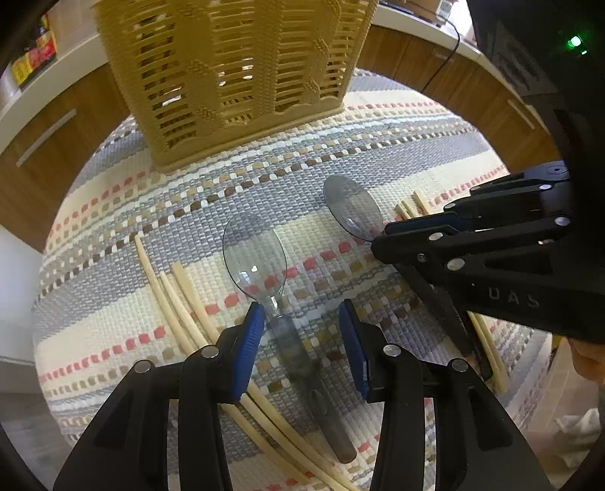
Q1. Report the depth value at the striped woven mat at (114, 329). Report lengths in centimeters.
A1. 10.9 cm.

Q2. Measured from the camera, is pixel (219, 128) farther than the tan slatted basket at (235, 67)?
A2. Yes.

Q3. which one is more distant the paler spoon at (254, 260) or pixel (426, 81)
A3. Pixel (426, 81).

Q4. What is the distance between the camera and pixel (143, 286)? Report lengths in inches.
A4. 4.8 in.

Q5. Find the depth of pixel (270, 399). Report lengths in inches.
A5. 4.4 in.

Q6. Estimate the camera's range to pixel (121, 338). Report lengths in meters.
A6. 0.108 m.

